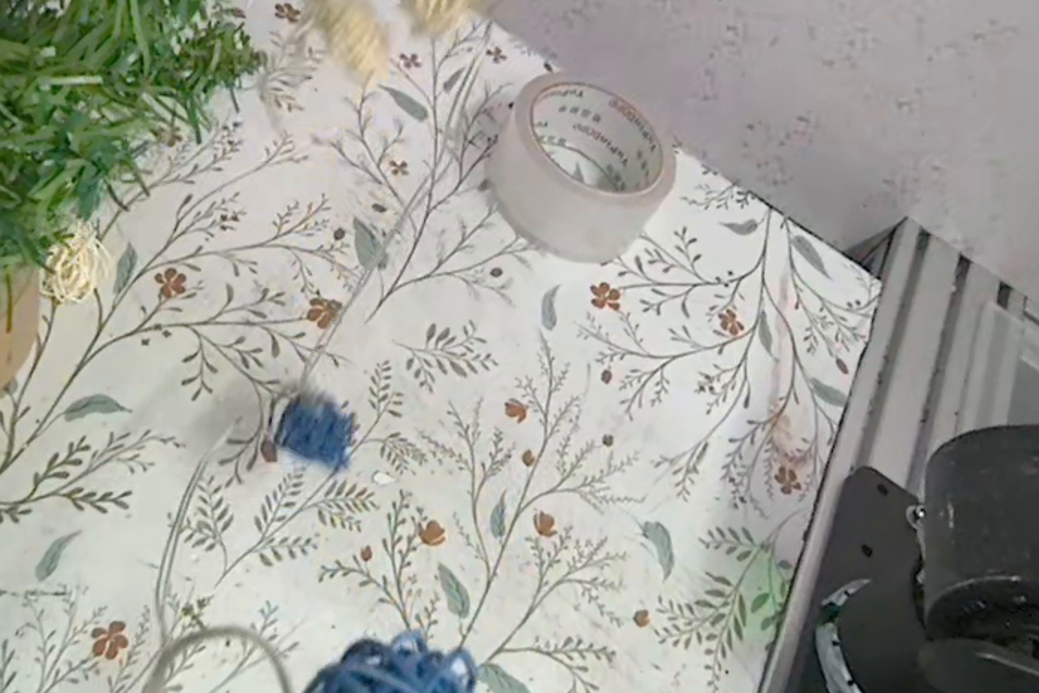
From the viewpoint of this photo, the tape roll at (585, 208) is 53.0 centimetres away.
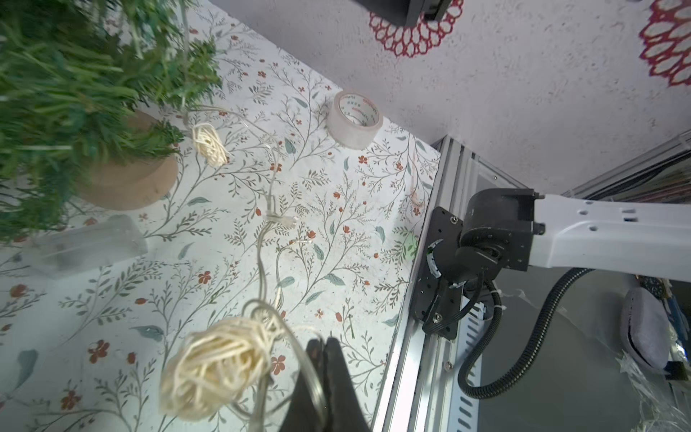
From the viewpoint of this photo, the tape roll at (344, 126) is 41.7 centimetres away.
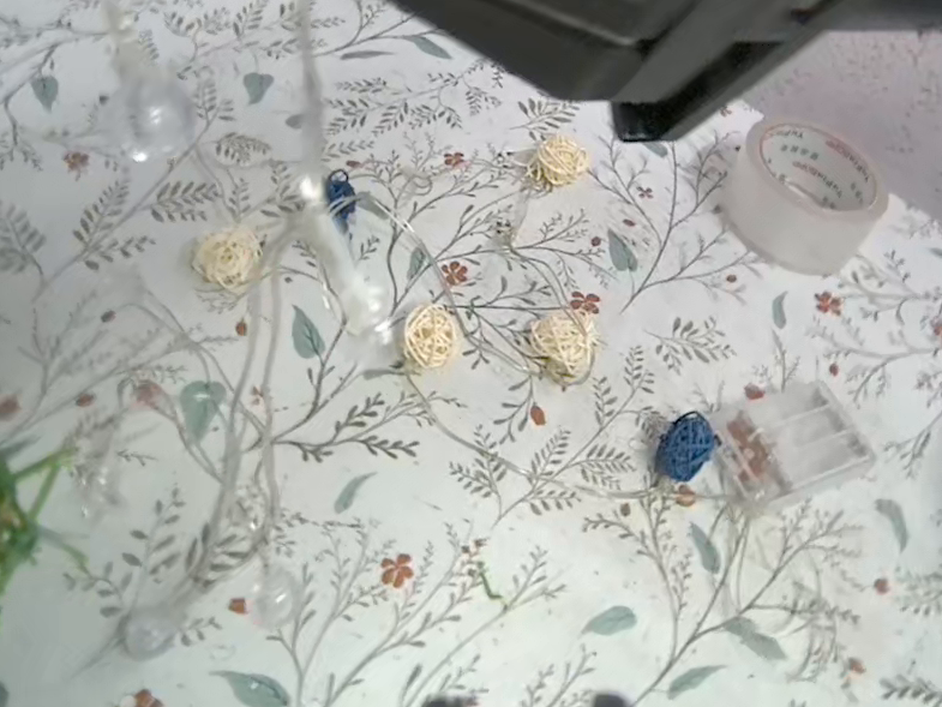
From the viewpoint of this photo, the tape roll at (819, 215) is 48.5 centimetres away.
